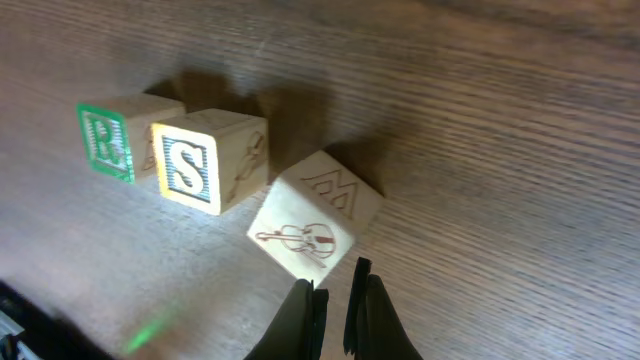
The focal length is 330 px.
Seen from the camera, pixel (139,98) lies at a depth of 0.15m.
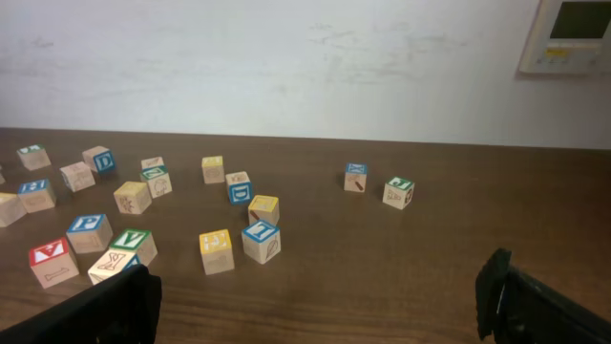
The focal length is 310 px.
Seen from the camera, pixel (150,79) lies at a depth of 0.61m.
